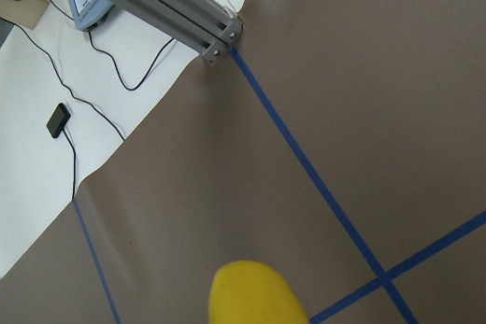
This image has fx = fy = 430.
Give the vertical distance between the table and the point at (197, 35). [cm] 5.5
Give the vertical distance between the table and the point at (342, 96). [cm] 0.0
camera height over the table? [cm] 45.5
